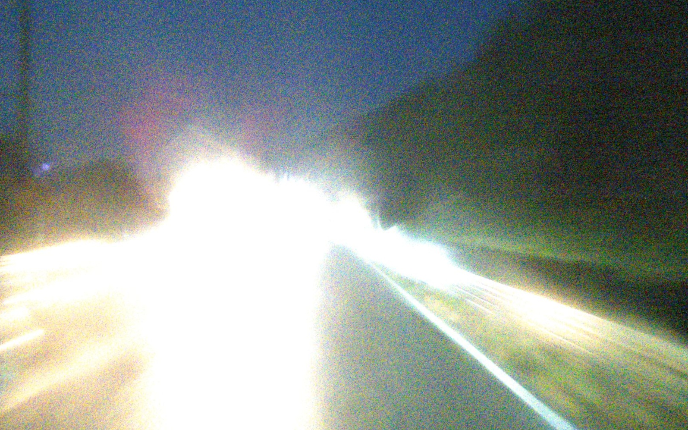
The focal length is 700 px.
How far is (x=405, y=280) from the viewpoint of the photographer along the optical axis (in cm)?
1778

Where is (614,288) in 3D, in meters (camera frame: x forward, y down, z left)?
(10.72, 1.07, -4.16)

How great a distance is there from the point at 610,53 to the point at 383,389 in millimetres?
17894

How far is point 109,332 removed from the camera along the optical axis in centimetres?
958

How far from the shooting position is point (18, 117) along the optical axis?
24.2 meters

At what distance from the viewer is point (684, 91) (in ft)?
52.8

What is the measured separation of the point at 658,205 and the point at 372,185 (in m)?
65.1

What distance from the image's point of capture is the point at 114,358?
7.54m

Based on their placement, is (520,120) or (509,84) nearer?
(520,120)

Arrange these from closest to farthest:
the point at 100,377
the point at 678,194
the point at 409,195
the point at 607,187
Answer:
the point at 100,377
the point at 678,194
the point at 607,187
the point at 409,195

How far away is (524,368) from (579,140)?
14.8m

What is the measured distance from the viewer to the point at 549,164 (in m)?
21.0

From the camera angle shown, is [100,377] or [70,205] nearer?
[100,377]

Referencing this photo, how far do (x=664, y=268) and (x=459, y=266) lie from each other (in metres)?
11.3

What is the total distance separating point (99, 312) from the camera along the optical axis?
11.6 meters

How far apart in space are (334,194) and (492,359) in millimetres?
70997

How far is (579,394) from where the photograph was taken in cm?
602

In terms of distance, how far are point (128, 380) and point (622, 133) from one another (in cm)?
1496

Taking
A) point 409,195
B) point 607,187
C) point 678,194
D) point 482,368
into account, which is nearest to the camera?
point 482,368

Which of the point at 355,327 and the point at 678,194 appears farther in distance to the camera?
the point at 678,194

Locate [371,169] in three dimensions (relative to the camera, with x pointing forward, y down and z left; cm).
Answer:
(7873, -492, -313)

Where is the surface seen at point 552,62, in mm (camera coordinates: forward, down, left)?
(30412, -6341, -9115)

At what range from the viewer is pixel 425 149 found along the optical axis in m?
56.0
